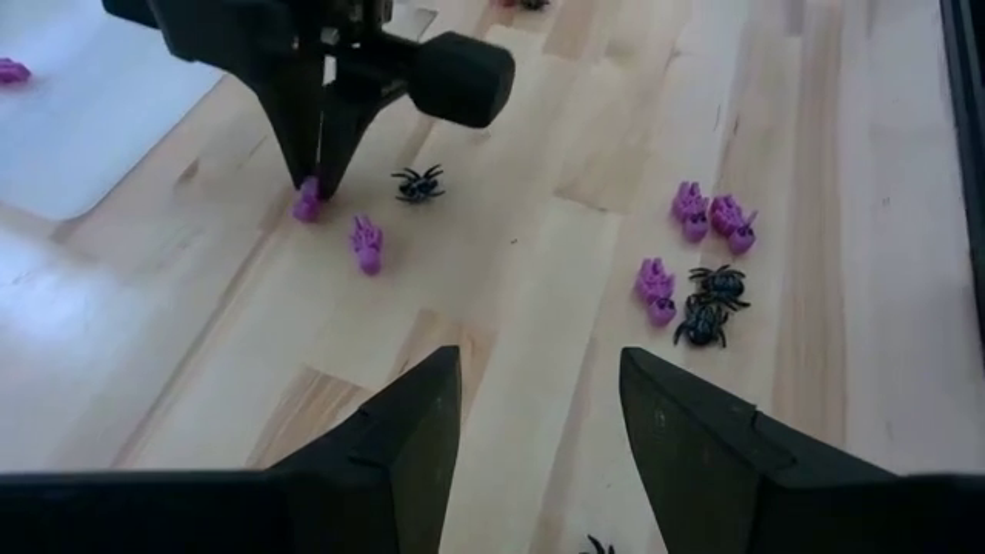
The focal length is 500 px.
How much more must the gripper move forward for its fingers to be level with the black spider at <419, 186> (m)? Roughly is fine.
0.20 m.
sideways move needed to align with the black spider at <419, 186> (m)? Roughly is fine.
Best guess: 0.06 m left.
